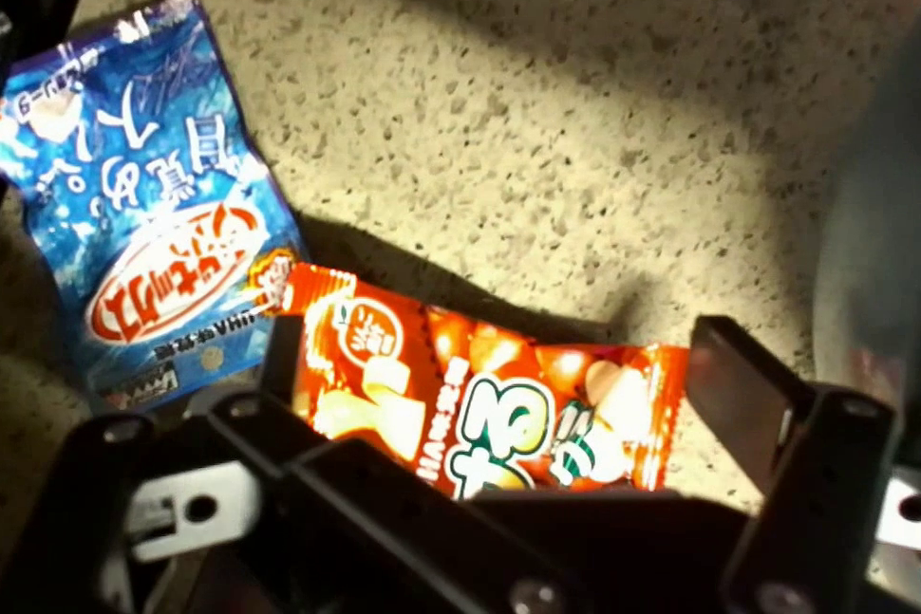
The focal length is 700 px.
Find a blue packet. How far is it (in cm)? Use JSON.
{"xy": [161, 228], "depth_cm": 22.1}
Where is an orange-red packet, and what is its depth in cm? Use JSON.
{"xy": [495, 411], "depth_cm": 22.8}
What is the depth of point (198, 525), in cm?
11.5
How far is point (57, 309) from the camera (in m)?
0.229
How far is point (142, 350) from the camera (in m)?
0.228
